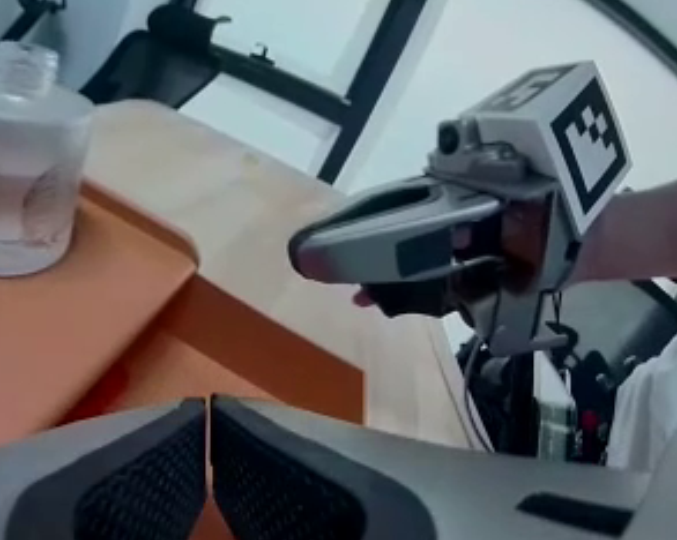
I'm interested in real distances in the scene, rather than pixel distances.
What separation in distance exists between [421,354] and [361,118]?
1057 millimetres

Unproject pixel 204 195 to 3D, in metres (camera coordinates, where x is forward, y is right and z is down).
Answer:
(0.439, -0.175, -0.101)

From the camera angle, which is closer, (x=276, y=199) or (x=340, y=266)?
(x=340, y=266)

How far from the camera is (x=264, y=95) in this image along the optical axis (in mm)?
1306

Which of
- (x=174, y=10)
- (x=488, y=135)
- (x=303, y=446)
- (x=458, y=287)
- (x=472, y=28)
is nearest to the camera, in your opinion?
(x=303, y=446)

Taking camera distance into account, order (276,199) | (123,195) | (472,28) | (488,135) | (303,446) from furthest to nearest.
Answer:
(472,28)
(276,199)
(123,195)
(488,135)
(303,446)

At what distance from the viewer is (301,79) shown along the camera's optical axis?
1271 mm

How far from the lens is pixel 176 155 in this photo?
506 mm

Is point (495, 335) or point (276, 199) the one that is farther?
point (276, 199)

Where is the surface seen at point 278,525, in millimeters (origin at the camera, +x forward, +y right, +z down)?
(83, -10, 66)

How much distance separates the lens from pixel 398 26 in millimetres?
1120

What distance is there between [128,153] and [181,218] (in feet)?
0.579

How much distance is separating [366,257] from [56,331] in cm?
14.2

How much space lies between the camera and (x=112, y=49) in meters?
0.957

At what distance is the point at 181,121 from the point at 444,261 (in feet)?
2.385

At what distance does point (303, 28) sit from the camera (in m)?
1.210

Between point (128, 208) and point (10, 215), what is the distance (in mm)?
88

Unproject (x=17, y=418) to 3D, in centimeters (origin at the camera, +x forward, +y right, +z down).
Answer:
(7.1, -8.8, 4.9)

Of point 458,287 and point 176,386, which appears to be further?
point 458,287

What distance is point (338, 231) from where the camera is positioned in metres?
0.180

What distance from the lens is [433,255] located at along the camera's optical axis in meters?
0.183

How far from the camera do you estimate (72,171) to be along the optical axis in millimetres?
100

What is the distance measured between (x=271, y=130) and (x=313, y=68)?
30.2 cm
